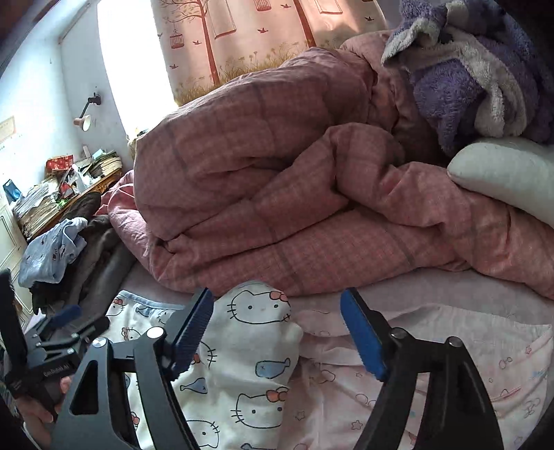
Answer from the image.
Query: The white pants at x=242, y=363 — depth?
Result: 0.131 m
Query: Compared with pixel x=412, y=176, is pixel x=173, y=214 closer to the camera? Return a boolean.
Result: false
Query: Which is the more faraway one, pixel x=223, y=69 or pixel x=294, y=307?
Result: pixel x=223, y=69
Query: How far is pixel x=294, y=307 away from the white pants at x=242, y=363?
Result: 0.093 m
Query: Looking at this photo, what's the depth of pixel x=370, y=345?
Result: 0.071 m
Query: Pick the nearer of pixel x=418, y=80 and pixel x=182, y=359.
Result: pixel x=182, y=359
